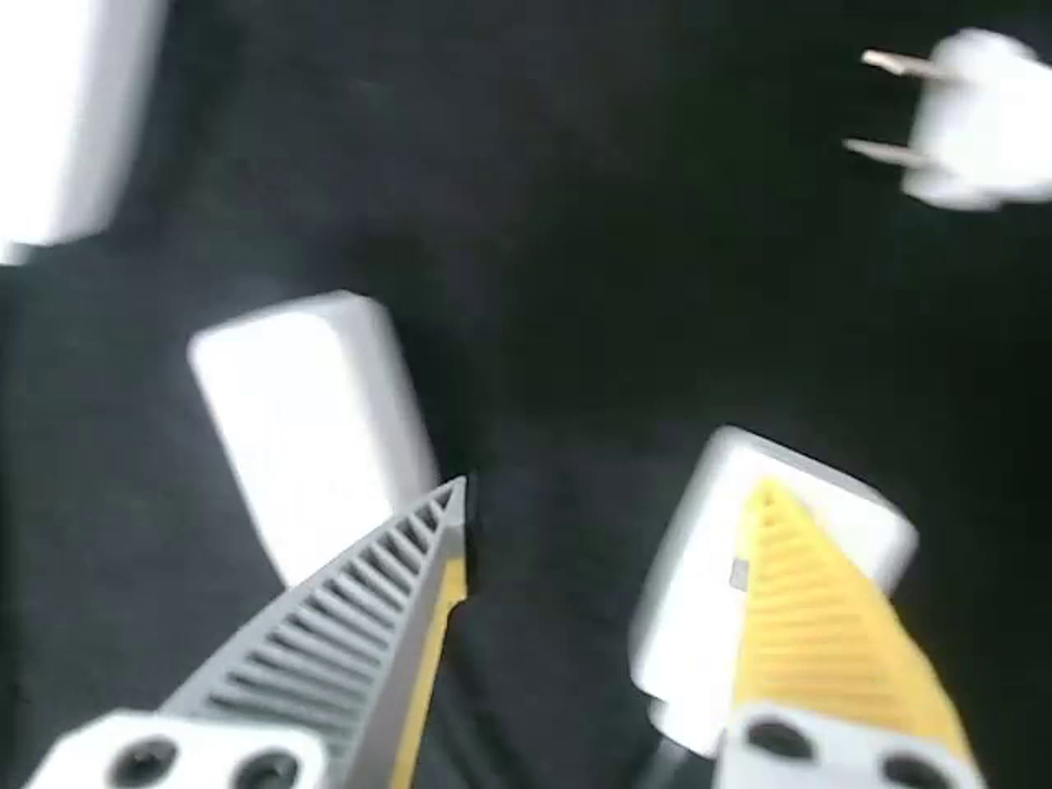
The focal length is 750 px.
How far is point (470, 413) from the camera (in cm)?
14.3
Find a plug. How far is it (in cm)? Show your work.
Location: (977, 155)
Edges: (948, 38), (948, 207)
Size in the image = 207 - 38 = 169 px
True size ~ 2.7 cm
Distance from the camera = focal length * true size / size in the image = 750 * 2.7 / 169 = 12.0 cm
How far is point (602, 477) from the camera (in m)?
0.145
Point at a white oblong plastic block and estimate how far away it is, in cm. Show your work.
Location: (304, 378)
Edges: (232, 464), (411, 394)
Size in the image = sqrt((411 - 232)**2 + (464 - 394)**2) = 192 px
True size ~ 3.4 cm
Distance from the camera = focal length * true size / size in the image = 750 * 3.4 / 192 = 13.3 cm
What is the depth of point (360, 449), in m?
0.124
